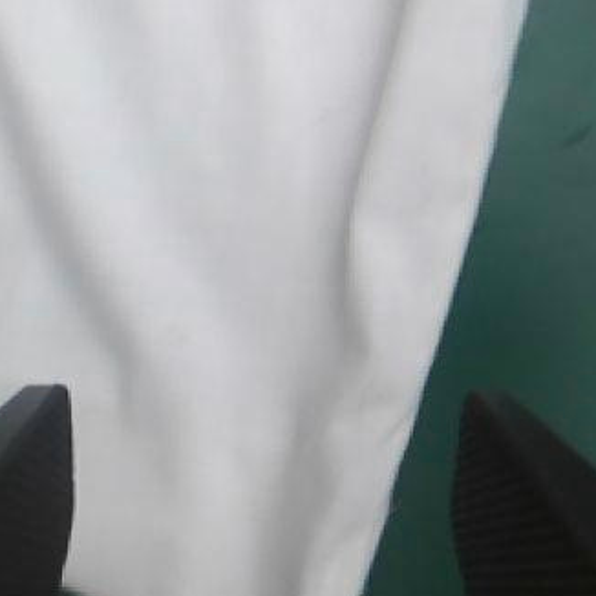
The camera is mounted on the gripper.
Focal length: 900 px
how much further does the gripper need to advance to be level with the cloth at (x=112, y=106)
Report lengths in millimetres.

Roughly 128 mm

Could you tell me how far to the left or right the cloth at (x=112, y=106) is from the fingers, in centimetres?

3.9 cm to the left

